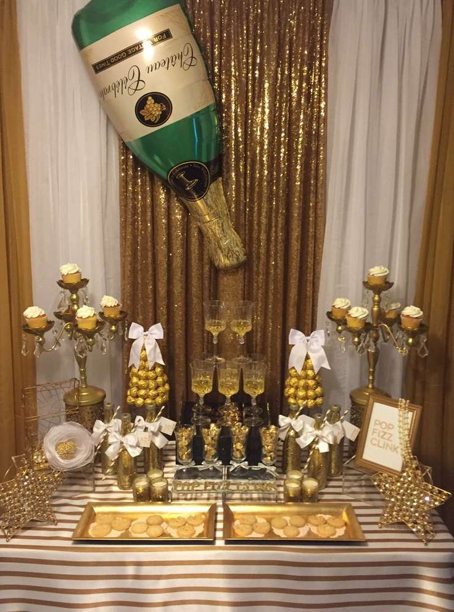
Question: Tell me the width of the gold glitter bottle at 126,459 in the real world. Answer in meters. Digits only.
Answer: 0.047

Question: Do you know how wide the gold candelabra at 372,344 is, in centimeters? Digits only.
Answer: 29.7

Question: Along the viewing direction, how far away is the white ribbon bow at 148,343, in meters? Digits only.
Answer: 2.083

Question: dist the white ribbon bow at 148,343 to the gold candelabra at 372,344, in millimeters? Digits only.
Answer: 670

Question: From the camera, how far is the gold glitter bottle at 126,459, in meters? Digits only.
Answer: 1.990

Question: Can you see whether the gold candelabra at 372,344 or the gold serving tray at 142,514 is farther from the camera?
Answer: gold candelabra

